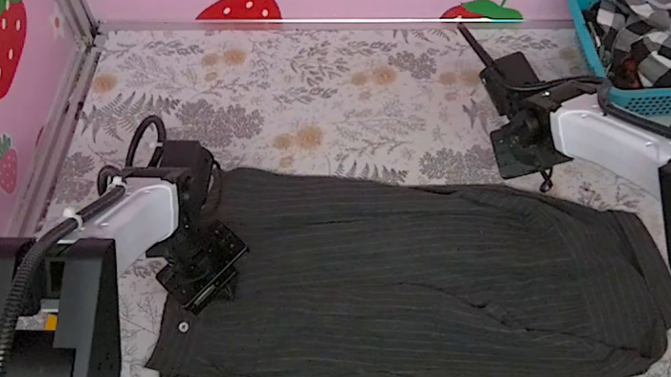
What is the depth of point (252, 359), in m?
0.856
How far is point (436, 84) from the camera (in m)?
1.152
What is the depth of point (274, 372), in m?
0.849
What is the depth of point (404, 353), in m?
0.872
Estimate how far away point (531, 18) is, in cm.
128.2
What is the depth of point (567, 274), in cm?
90.6
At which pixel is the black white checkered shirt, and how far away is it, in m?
(652, 35), 1.077 m
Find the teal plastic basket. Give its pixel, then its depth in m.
(652, 36), 1.077 m
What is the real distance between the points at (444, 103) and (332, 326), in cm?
41.0
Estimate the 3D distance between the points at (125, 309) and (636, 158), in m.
0.668
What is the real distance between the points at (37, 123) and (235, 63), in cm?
33.5
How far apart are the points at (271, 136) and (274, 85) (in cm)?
10.0
